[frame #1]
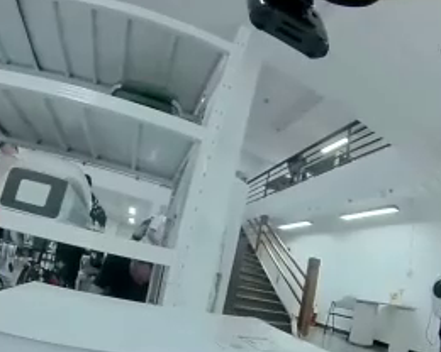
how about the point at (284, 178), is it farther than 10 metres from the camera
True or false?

False

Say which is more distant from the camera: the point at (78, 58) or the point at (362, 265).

The point at (362, 265)

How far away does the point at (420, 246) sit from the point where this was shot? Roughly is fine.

3.2 metres

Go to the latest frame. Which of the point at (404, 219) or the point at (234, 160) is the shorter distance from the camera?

The point at (234, 160)

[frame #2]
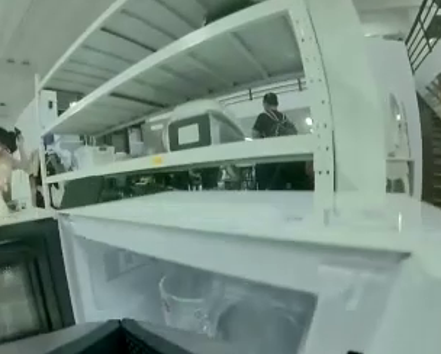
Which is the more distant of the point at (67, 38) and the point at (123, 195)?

The point at (67, 38)

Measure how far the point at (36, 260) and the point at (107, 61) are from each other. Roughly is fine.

1.7 metres

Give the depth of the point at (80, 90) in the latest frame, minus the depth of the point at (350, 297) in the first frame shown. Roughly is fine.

-2.1 metres

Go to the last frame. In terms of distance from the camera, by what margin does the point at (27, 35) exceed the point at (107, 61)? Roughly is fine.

0.4 metres

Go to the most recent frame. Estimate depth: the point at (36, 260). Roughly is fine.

0.2 metres

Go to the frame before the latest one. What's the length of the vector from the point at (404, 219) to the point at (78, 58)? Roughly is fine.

4.7 metres

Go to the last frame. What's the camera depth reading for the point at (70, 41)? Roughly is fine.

2.3 metres

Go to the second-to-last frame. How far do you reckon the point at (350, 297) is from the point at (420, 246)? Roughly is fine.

1.5 metres

